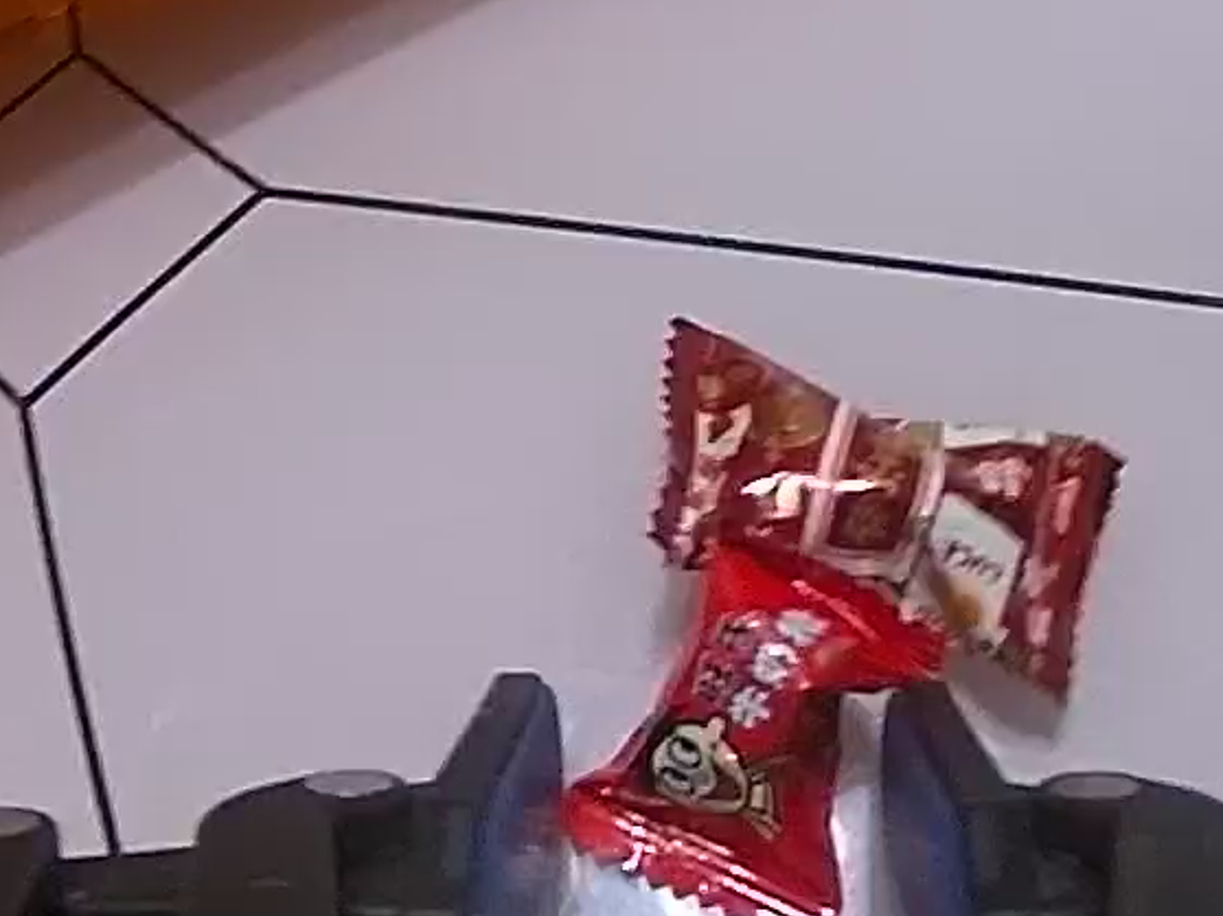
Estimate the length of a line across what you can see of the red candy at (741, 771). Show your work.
Real size ≈ 3.7 cm
Edge pixels: (684, 897), (831, 575)
Apparent size = √((831 - 684)² + (897 - 575)²) = 354 px
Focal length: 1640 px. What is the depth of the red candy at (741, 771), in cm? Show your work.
Distance from the camera = focal length × real size / apparent size = 1640 × 3.7 / 354 = 17.1 cm
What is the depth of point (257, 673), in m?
0.180
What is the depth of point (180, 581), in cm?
18.6
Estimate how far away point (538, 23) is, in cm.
23.9
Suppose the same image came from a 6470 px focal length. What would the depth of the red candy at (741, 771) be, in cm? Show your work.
Distance from the camera = focal length × real size / apparent size = 6470 × 3.7 / 354 = 67.6 cm
